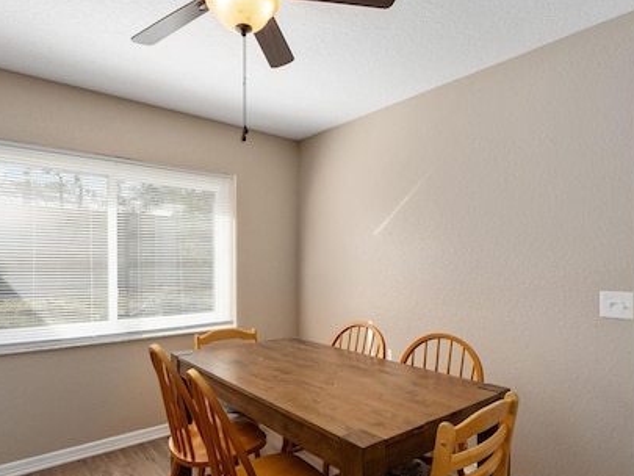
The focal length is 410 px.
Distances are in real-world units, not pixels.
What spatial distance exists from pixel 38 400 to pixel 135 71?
2150 mm

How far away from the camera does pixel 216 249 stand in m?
3.52

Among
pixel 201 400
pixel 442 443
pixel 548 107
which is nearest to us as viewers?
pixel 442 443

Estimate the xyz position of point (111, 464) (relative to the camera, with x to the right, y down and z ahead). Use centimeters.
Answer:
(-133, 147, 248)

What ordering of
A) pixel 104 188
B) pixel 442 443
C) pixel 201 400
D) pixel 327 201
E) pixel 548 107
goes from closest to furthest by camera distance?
1. pixel 442 443
2. pixel 201 400
3. pixel 548 107
4. pixel 104 188
5. pixel 327 201

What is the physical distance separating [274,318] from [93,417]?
5.46ft

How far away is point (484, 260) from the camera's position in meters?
2.56

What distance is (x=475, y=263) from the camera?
2600mm

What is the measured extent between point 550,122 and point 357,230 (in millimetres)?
1508

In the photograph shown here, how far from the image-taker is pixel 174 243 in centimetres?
326

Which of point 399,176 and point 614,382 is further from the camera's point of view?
point 399,176

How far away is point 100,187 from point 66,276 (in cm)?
67

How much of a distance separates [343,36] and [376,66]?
400 mm

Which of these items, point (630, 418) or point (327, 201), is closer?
point (630, 418)

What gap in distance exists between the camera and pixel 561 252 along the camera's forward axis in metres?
2.24

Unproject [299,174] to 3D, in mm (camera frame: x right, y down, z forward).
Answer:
(-180, -594, 4023)

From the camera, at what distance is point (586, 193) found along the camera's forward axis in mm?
2181

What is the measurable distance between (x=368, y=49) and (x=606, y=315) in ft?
6.00

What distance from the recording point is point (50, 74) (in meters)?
2.57

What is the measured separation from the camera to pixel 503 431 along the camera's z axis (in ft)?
4.23

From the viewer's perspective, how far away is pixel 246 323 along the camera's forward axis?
3.54m

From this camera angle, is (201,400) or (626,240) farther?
(626,240)

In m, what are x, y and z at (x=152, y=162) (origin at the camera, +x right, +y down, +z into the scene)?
(-1.24, -0.56, 3.08)
